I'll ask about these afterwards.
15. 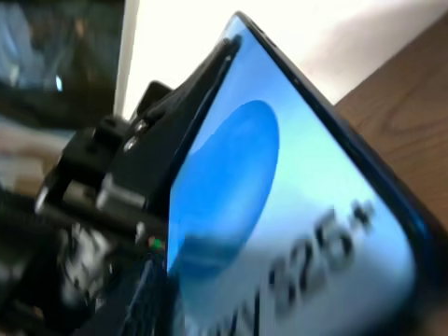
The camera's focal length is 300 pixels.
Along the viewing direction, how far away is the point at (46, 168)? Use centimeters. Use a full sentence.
The point at (46, 168) lies at roughly 79 cm from the camera.

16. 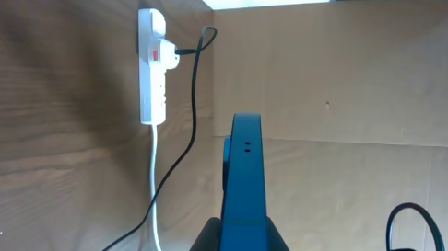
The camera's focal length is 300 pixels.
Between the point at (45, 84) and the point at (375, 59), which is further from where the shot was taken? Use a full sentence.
Measured from the camera, the farther of the point at (375, 59) and the point at (45, 84) is the point at (375, 59).

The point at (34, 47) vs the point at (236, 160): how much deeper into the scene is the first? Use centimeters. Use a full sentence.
From the camera, the point at (34, 47) is more distant than the point at (236, 160) by 22 cm.

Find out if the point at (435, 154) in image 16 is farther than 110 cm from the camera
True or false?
false

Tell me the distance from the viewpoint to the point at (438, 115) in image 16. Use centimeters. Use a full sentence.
The estimated depth of the point at (438, 115) in image 16 from the camera is 79 cm.

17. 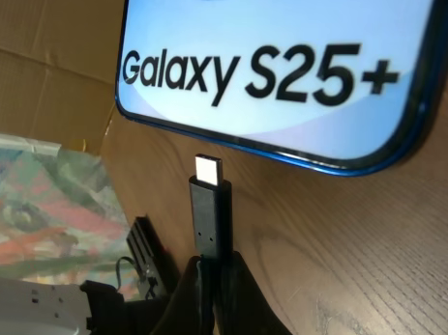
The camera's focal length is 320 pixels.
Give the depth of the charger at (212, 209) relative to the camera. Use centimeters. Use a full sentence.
The z-distance from the camera to the charger at (212, 209) is 9 cm.

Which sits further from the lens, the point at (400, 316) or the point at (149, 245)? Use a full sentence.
Between the point at (149, 245) and the point at (400, 316), the object deeper in the scene is the point at (149, 245).

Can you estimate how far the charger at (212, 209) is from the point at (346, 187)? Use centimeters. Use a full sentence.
The distance of the point at (346, 187) from the charger at (212, 209) is about 25 cm.

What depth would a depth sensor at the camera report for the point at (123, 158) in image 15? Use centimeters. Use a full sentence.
The point at (123, 158) in image 15 sits 12 cm from the camera.

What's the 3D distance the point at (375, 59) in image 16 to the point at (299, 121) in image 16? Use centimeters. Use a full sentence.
Measured in 3D, the distance from the point at (375, 59) in image 16 to the point at (299, 121) in image 16 is 27 cm.

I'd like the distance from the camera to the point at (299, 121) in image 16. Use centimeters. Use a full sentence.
From where the picture was taken, the point at (299, 121) in image 16 is about 91 cm away.

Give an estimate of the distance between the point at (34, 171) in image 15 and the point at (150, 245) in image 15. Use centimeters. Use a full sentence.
The vector from the point at (34, 171) in image 15 to the point at (150, 245) in image 15 has a length of 80 cm.

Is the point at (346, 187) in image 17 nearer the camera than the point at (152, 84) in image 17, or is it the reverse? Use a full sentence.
Weighing the point at (346, 187) in image 17 against the point at (152, 84) in image 17 for camera distance, the nearer is the point at (152, 84) in image 17.

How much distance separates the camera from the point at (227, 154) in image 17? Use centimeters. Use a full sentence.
The point at (227, 154) in image 17 appears at a camera distance of 45 cm.

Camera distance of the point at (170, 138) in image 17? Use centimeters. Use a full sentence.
The range from the camera to the point at (170, 138) in image 17 is 58 cm.

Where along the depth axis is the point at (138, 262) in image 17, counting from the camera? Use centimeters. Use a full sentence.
From the look of it, the point at (138, 262) in image 17 is 55 cm from the camera.

